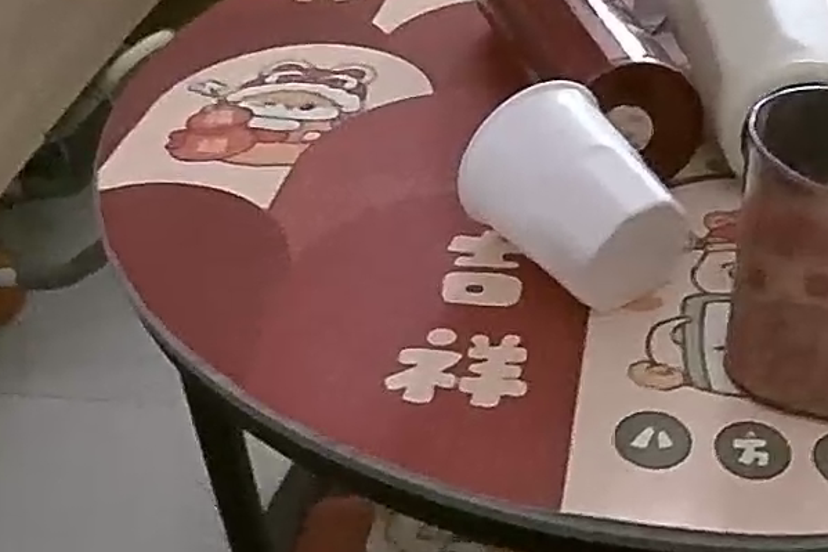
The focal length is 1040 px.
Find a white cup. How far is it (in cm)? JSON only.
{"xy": [548, 173], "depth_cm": 34.0}
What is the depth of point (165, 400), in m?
0.981
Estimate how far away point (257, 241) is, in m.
0.398
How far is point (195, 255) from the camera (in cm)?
39.3
